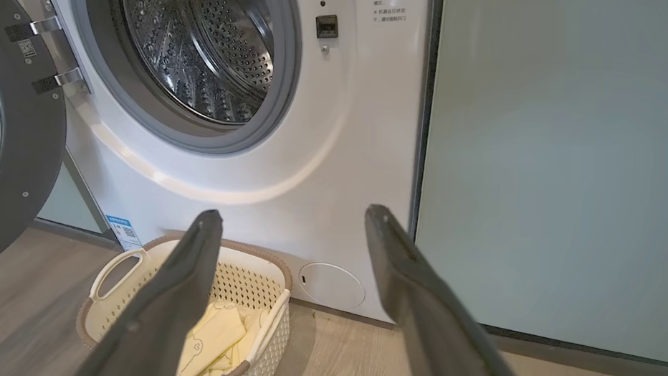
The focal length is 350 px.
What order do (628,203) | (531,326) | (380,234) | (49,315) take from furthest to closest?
(49,315)
(531,326)
(628,203)
(380,234)

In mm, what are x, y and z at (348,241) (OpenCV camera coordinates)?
(18, 74, 498)

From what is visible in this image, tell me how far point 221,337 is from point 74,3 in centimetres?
50.6

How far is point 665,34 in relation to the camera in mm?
274

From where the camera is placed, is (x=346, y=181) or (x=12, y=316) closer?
(x=346, y=181)

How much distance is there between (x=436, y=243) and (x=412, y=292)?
0.40m

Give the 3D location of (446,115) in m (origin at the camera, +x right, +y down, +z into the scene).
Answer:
(0.108, -0.071, 0.355)

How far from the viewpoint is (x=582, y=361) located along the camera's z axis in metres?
0.55

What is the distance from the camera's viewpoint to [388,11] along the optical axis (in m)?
0.31

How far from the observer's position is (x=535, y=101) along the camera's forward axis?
32.7cm

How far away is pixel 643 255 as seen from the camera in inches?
15.45

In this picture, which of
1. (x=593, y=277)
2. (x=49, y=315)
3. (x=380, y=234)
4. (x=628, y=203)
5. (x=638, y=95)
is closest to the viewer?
(x=380, y=234)

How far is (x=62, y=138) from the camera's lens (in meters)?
0.47

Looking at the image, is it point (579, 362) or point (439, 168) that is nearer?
point (439, 168)

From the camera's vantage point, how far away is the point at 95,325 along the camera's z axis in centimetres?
48.2

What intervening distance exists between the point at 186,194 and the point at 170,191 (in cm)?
3.1

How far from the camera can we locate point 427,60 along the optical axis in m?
0.33

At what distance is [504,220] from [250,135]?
320 millimetres

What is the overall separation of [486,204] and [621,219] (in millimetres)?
124

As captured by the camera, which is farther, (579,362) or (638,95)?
(579,362)

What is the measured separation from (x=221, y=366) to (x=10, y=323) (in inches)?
20.74

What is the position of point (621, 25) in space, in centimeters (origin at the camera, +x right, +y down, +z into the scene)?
(21.8, -12.4, 27.7)

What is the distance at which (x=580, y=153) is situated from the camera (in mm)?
345
